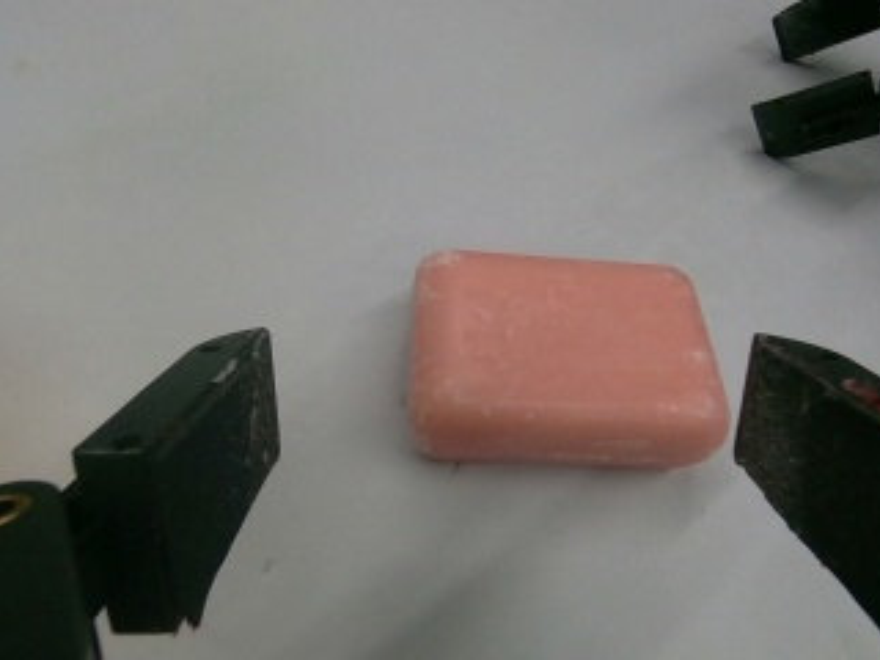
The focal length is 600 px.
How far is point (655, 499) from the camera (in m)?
0.156
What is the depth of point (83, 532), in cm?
6.3
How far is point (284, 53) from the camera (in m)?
0.248
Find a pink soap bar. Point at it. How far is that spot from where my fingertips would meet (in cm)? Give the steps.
Where the fingertips would meet: at (499, 370), depth ≈ 11.4 cm
Pink soap bar: at (565, 361), depth ≈ 14.3 cm
Forward = object depth - fingertip depth = 14.3 - 11.4 = 2.9 cm
Right of the fingertips ≈ 1.8 cm
Down from the fingertips ≈ 0.0 cm
Distance = sqrt(forward^2 + right^2 + down^2) = sqrt(2.9^2 + 1.8^2 + 0.0^2) = 3.4 cm
